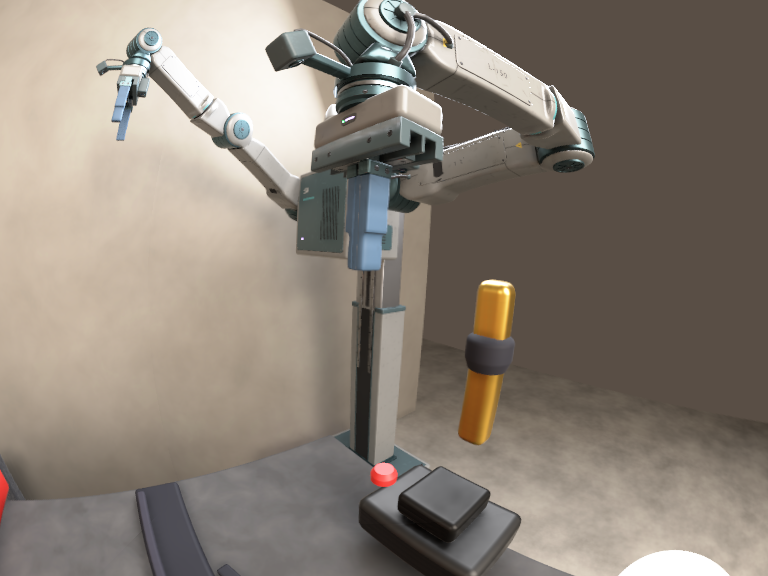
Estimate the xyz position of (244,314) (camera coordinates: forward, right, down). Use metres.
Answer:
(1.108, -0.556, 0.106)

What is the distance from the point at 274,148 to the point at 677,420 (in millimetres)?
3263

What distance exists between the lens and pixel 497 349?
0.615 feet

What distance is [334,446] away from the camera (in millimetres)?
393

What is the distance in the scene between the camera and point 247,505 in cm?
25.3

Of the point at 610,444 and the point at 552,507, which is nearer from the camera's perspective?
the point at 552,507

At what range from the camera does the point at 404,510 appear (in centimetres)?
19.9

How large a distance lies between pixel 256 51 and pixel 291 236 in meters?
0.854

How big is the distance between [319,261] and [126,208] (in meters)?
0.847

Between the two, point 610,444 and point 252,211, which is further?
point 610,444

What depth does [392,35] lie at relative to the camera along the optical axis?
181 millimetres

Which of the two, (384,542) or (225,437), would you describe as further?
(225,437)

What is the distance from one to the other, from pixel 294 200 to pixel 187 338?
64.9 centimetres

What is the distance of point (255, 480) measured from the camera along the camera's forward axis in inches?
11.68

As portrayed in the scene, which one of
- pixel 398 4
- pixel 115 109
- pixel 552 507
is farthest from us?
pixel 552 507

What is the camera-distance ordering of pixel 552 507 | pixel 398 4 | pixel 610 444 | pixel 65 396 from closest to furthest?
1. pixel 398 4
2. pixel 65 396
3. pixel 552 507
4. pixel 610 444

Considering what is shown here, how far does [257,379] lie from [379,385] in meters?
0.559

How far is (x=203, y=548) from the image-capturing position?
176mm

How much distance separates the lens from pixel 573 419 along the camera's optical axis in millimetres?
1758

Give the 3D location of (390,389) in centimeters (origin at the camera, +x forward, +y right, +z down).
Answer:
(104.3, 2.3, 36.6)

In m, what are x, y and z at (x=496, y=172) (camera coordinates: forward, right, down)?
(0.485, 0.201, -0.206)

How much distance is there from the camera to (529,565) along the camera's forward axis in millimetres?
179

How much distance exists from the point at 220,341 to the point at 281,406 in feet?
1.441
